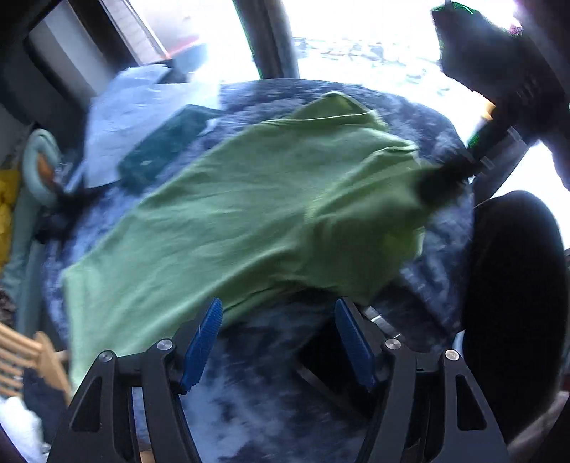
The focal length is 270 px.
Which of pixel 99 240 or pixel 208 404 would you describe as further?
pixel 99 240

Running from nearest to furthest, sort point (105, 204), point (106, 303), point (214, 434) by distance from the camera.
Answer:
point (214, 434), point (106, 303), point (105, 204)

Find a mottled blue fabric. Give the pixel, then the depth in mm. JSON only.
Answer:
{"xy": [257, 384], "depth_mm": 205}

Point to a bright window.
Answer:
(356,42)

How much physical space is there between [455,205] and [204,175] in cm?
32.0

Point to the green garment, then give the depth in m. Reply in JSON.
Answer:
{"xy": [270, 213], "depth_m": 0.252}

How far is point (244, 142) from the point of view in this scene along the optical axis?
290mm

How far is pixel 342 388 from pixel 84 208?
1.799 ft

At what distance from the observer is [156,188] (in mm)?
323

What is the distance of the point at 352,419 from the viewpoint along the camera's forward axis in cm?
17.4

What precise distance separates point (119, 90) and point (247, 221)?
45.6 cm

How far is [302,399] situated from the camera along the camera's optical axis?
0.632 ft

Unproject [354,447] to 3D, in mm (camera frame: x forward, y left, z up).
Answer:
(162, -73, -192)

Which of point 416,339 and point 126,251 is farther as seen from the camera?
point 126,251

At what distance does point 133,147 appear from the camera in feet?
1.112

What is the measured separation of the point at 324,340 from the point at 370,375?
5.98 inches

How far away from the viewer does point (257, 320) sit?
0.750 ft

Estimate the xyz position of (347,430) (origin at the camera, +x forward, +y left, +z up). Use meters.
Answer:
(0.171, -0.064, -0.171)

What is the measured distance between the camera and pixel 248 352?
0.218m

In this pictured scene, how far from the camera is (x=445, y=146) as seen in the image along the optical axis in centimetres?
25.5
